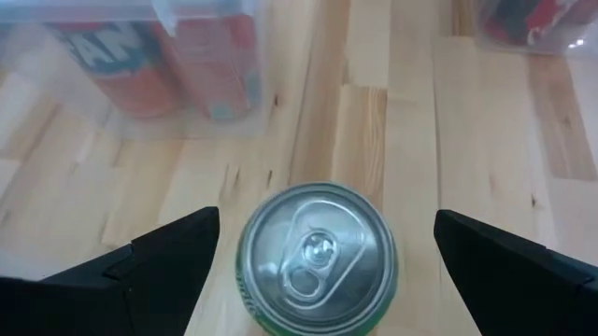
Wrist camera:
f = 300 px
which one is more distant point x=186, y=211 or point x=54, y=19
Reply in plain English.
Depth comparison of point x=186, y=211 and point x=54, y=19: the farther is point x=186, y=211.
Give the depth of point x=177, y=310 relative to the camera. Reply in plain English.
The photo places point x=177, y=310 at a depth of 8 cm.
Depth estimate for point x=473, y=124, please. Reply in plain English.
The estimated depth of point x=473, y=124 from the camera is 27 cm.
